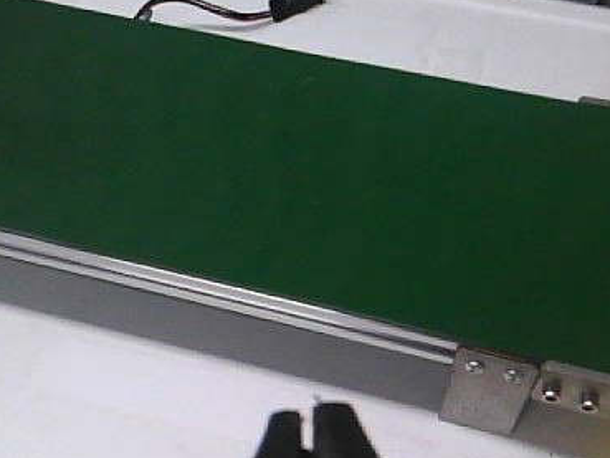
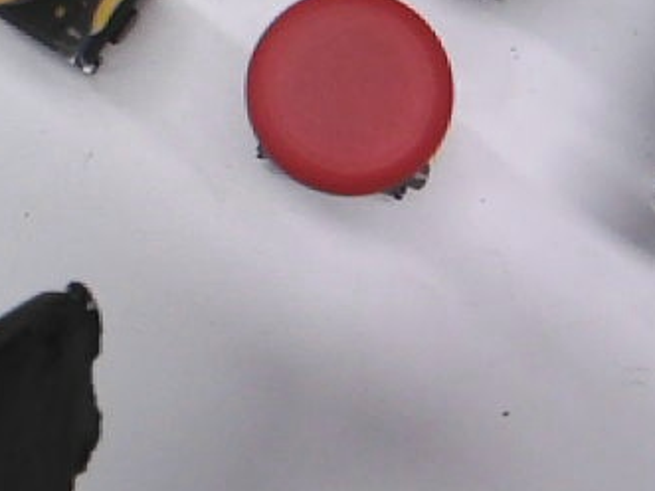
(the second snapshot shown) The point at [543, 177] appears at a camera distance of 0.248 m.
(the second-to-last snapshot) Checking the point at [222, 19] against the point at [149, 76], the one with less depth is the point at [149, 76].
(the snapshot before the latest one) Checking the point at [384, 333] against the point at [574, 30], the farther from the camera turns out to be the point at [574, 30].
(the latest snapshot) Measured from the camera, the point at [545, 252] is 0.248 m away.
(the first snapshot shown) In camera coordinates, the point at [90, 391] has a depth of 0.396 m.
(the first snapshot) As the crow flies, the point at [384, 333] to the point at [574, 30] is 0.305 m.
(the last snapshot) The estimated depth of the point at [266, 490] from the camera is 0.248 m.
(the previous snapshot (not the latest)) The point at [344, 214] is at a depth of 0.370 m.
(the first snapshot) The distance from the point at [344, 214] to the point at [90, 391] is 0.152 m.
